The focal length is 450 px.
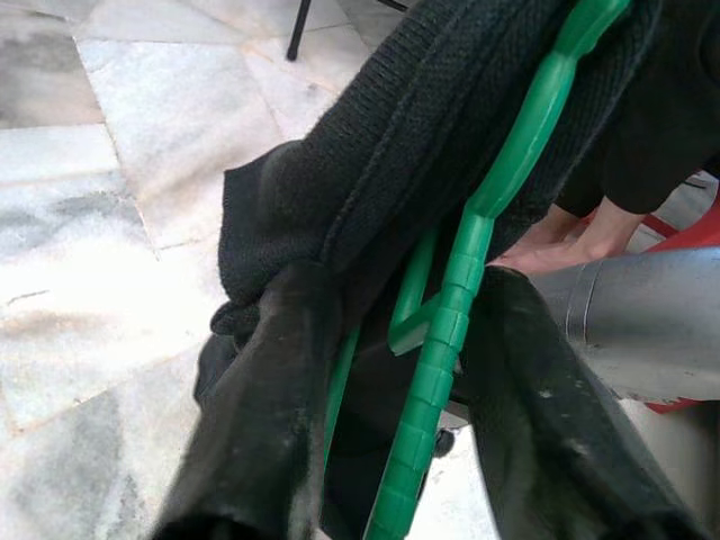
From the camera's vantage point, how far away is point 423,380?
0.075 meters

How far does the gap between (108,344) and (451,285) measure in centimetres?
74.2

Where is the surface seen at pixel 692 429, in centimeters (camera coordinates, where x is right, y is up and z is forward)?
(68.6, -31.3, 90.9)

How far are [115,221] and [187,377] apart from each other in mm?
300

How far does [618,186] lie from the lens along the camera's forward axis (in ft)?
2.160

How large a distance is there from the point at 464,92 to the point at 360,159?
20 millimetres

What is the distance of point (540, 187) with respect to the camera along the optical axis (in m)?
0.084

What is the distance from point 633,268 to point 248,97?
2.722 feet

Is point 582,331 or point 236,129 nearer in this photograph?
point 582,331

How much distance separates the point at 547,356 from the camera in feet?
0.207

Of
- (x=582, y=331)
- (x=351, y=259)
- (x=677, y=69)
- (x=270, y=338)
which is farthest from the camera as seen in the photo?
(x=677, y=69)

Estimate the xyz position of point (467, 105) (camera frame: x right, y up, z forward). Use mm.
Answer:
(18, 28, 73)

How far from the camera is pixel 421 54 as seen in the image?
0.069 metres

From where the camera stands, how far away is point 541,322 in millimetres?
69

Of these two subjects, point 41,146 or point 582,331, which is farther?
point 41,146

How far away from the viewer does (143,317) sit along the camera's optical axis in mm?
722

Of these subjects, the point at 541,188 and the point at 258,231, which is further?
the point at 258,231

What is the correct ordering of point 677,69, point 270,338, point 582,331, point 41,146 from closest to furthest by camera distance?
point 270,338, point 582,331, point 677,69, point 41,146

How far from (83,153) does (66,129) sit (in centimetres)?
6.0

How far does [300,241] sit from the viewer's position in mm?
96

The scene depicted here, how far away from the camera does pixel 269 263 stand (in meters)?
0.101

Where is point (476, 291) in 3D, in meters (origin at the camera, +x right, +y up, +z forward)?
(0.021, -0.003, 0.078)

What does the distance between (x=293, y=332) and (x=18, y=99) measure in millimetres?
1012
